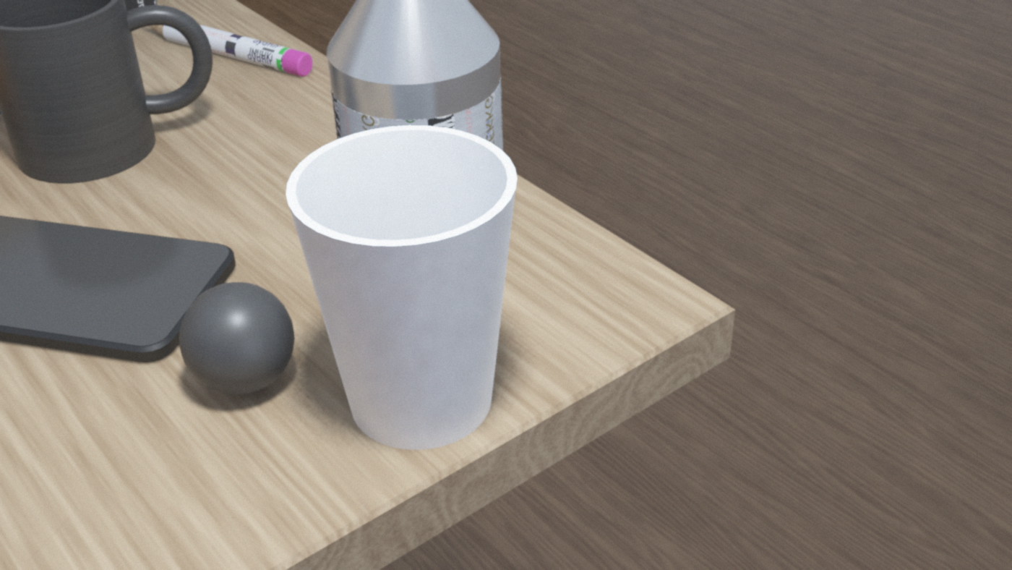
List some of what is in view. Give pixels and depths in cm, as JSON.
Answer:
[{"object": "cup", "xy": [409, 291], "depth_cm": 37.1}, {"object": "marker", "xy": [248, 50], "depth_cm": 67.8}]

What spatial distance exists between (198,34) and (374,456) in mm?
270

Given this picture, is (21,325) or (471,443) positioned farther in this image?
(21,325)

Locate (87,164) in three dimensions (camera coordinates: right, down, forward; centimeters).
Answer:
(-20.7, -5.9, 57.7)

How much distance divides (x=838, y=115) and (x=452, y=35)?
2046mm

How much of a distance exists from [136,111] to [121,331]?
159 millimetres

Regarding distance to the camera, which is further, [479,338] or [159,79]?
[159,79]

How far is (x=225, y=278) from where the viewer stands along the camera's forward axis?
0.509 meters

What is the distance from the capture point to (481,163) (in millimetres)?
410

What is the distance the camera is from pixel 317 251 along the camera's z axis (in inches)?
14.68

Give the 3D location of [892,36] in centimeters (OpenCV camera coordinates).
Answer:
(87.2, -56.0, 264.0)

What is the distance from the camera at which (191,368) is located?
1.419ft

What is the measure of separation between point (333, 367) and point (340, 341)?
0.211ft

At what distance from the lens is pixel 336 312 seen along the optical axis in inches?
15.30

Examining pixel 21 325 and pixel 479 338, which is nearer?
pixel 479 338

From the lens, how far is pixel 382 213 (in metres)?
0.430

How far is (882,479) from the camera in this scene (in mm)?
1543

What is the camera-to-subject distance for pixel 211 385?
1.423ft
